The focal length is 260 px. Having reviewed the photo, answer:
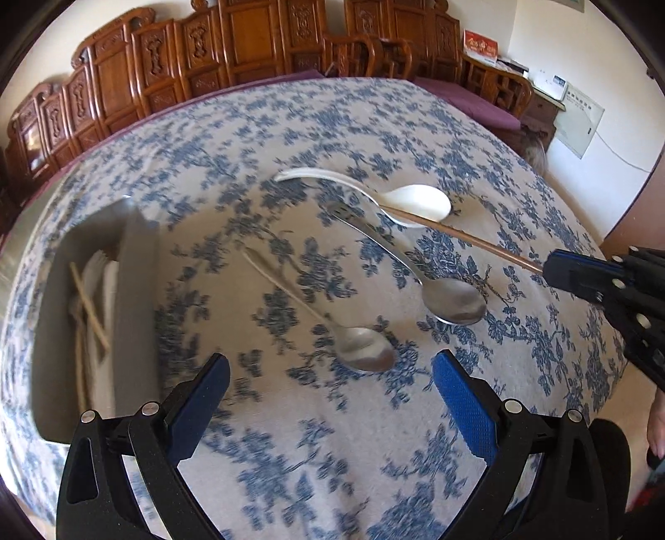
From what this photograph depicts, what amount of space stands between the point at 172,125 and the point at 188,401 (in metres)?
0.553

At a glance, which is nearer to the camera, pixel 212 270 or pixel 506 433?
pixel 506 433

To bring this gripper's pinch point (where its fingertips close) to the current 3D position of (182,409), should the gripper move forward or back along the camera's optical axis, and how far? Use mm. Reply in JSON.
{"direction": "back", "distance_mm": 63}

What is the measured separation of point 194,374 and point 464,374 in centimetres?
16.1

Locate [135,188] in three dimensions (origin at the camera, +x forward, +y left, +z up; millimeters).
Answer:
(263, 278, 133)

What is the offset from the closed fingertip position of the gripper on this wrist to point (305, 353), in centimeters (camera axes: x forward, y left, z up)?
(3.0, 1.7, -1.1)

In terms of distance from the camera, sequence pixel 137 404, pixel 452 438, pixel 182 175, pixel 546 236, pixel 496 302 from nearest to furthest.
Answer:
pixel 137 404 < pixel 452 438 < pixel 496 302 < pixel 546 236 < pixel 182 175

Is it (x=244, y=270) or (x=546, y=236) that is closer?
(x=244, y=270)

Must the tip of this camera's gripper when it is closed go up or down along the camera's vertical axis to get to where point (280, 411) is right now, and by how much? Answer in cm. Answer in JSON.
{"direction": "down", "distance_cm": 4.4}

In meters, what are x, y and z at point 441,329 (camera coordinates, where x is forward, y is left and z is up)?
(0.169, -0.078, -0.033)

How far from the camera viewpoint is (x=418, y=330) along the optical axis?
0.169 meters

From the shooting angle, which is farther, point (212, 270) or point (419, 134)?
point (419, 134)

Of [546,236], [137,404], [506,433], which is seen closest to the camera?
[506,433]

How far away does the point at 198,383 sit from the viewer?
8.3 cm

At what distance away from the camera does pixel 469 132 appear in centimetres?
35.8

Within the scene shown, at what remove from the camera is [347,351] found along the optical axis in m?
0.160

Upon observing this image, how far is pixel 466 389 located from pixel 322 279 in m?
0.131

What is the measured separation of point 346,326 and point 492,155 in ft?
1.221

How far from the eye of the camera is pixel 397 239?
0.696ft

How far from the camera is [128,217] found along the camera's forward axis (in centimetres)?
18.4

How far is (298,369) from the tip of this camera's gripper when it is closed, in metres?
0.038

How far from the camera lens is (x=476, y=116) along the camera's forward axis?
2.305 ft

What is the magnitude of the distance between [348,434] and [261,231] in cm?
17.2

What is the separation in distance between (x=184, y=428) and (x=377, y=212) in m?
0.219

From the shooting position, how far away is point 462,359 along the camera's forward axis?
0.158 m

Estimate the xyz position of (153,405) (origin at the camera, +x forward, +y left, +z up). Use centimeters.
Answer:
(6.5, 6.2, -4.3)

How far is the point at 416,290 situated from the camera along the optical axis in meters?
0.186
